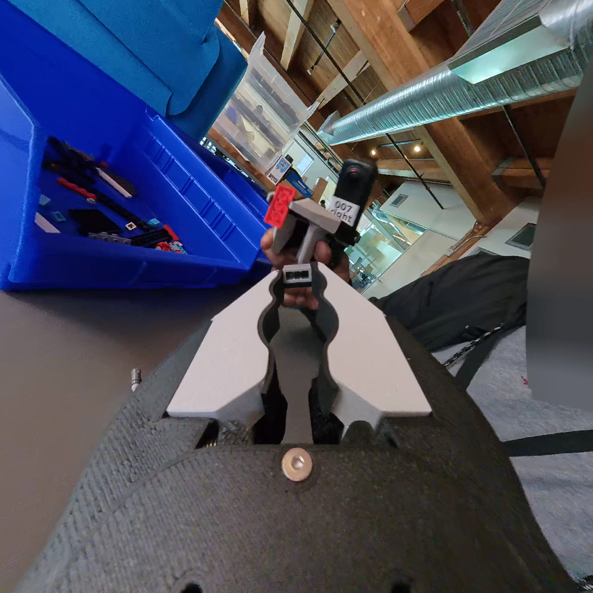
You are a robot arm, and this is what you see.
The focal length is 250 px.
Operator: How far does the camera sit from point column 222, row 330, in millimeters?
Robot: about 90 millimeters
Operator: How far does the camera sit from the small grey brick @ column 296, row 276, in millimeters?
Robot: about 141 millimeters
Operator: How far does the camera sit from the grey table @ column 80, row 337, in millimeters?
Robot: about 158 millimeters
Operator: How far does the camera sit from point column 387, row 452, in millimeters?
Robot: about 52 millimeters
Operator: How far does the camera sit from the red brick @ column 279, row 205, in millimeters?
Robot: about 199 millimeters
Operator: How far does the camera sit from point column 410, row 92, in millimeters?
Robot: about 2580 millimeters
